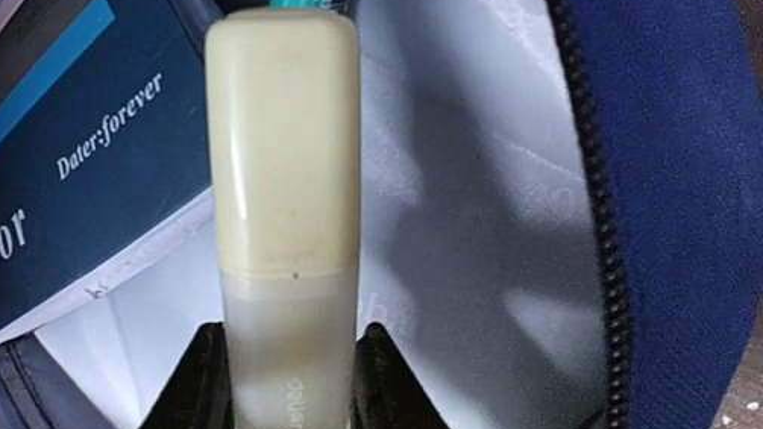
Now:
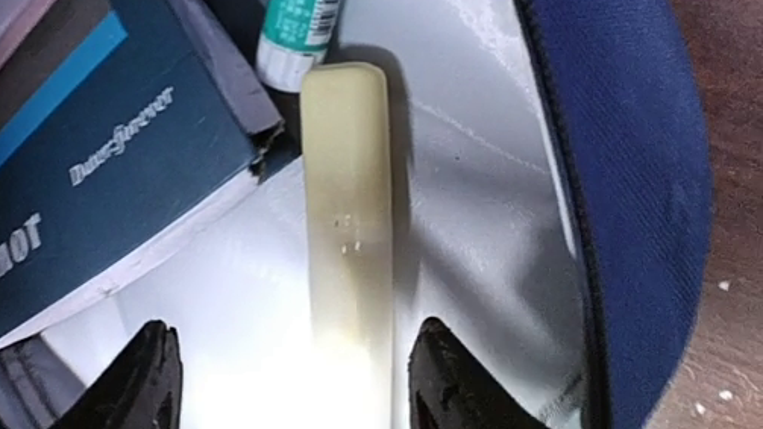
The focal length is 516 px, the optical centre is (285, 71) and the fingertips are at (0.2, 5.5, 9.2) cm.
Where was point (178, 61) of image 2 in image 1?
[169, 45]
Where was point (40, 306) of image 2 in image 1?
[27, 306]
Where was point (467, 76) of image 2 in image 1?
[490, 65]
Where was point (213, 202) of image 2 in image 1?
[205, 200]
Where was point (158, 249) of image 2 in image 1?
[147, 249]
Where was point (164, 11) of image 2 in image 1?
out of view
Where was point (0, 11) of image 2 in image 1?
out of view
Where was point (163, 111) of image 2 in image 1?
[151, 100]
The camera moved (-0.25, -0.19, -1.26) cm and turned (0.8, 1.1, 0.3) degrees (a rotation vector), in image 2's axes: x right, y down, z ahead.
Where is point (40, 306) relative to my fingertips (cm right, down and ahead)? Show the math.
Same point in image 1: (27, 306)
Lens distortion: too large to triangulate
Estimated depth ~ 15.2 cm
Right of the camera ~ -8.5 cm
Down from the camera ~ 8.2 cm
From the fingertips = (right, down, depth) - fingertips = (-8.5, 8.2, 15.2) - (0.2, 5.5, 9.2) = (-8.7, 2.7, 6.0) cm
Between the fingers? no
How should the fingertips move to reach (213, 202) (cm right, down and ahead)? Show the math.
Same point in image 1: (205, 200)
Lens distortion: small
Without the rotation = (205, 200) rotated by (-0.8, -1.1, -0.3) degrees = (195, 209)
Disparity in x = 195 - 213 = -18 px
Pixels from centre = 195 - 285 = -90 px
Depth = (focal length * move right - pixels from centre * move ahead) / disparity = (516 * (-0.25) - (-90) * (-1.26)) / (-18) = (-129 - 113.4) / (-18) = -242.4 / (-18) = 13.5 cm
Right of the camera = (x - centre x) * depth / focal length = (213 - 285) * 13.5 / 516 = -1.9 cm
Down from the camera = (y - centre y) * depth / focal length = (202 - 71) * 13.5 / 516 = 3.4 cm
From the fingertips = (right, down, depth) - fingertips = (-1.9, 3.4, 13.5) - (0.2, 5.5, 9.2) = (-2.1, -2.1, 4.3) cm
Between the fingers? no
